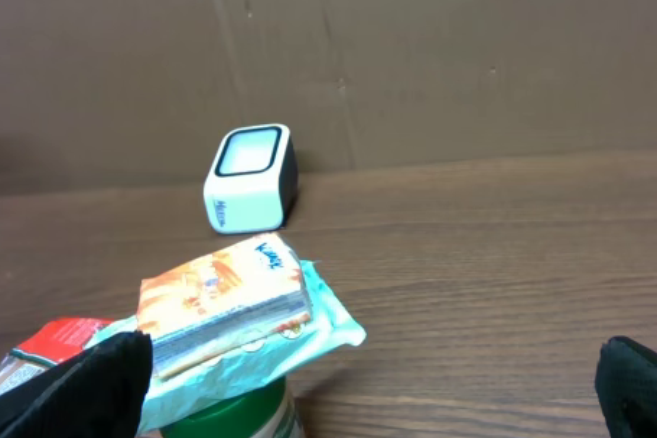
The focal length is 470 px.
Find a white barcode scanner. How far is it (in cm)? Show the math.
Pixel: (250, 187)
Edge pixels: (203, 185), (297, 173)
Apparent size = sqrt((297 - 203)^2 + (185 - 173)^2) = 95 px
Real size: about 10.8 cm
Depth = focal length * real size / apparent size = 470 * 10.8 / 95 = 53.4 cm
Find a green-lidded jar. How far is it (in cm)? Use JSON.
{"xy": [250, 421], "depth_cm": 22.0}
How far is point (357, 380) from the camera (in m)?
0.320
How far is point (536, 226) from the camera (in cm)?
45.1
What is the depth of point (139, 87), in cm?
65.9
